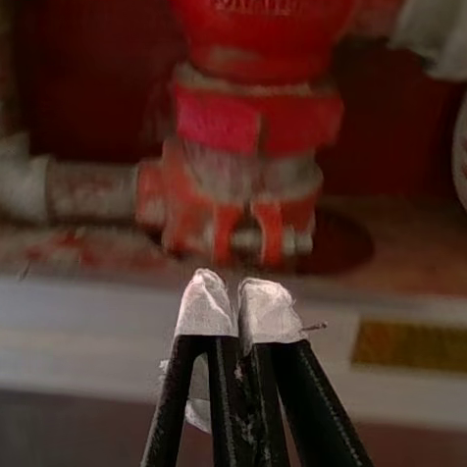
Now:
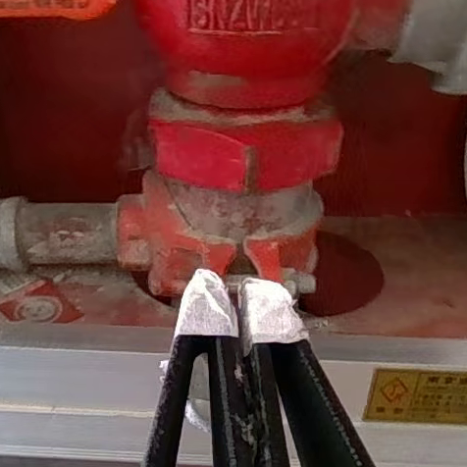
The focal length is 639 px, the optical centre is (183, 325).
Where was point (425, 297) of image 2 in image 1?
[410, 264]
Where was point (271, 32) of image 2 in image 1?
[285, 13]
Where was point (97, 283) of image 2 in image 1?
[115, 238]
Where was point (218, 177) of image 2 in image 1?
[231, 140]
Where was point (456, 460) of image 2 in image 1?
[430, 409]
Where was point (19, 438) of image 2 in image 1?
[38, 371]
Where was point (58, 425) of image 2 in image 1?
[75, 360]
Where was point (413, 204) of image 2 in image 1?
[405, 184]
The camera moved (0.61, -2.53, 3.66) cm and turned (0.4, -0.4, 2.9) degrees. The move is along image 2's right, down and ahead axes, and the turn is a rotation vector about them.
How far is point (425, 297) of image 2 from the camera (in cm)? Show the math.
Match in image 1: (410, 264)
Lens distortion: small
Corrected for the turn = (410, 264) rotated by (-0.4, 0.4, -2.9) degrees = (412, 257)
Parallax in y = 257 - 297 = -40 px
Pixels from centre = 257 - 325 = -68 px
Depth = (focal length * move down - pixels from centre * move ahead) / parallax = (639 * (-2.53) - (-68) * 3.66) / (-40) = (-1616.67 - (-248.88)) / (-40) = -1367.79 / (-40) = 34.2 cm
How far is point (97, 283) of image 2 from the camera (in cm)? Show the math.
Match in image 1: (115, 238)
Lens distortion: small
Corrected for the turn = (115, 238) rotated by (-0.4, 0.4, -2.9) degrees = (115, 246)
Parallax in y = 246 - 283 = -37 px
Pixels from centre = 246 - 325 = -79 px
Depth = (focal length * move down - pixels from centre * move ahead) / parallax = (639 * (-2.53) - (-79) * 3.66) / (-37) = (-1616.67 - (-289.14)) / (-37) = -1327.53 / (-37) = 35.9 cm
